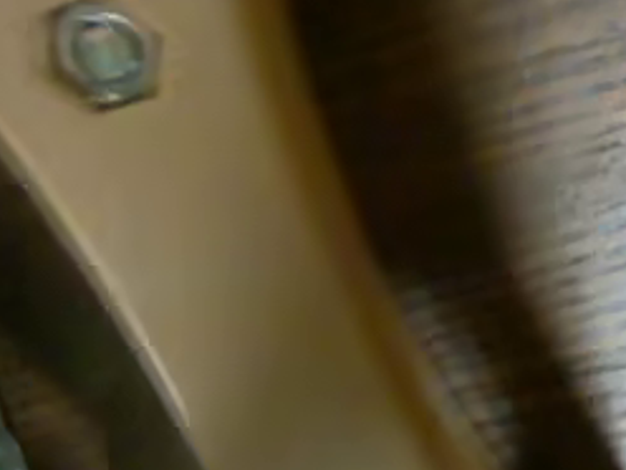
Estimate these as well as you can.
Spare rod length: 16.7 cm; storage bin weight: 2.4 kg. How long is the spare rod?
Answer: 16.7 cm
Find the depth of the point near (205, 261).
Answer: 67 mm
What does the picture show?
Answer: A blurry close-up of a curved tan piece with a metal hex nut at the upper left, above a dark brown, streaked surface.
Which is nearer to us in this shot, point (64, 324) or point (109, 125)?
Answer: point (109, 125)
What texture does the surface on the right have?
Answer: Streaky
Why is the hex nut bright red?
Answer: The hex nut isn't red; it's a silvery metallic color.
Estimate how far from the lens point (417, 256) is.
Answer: 80 mm
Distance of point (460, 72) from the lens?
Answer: 71 mm
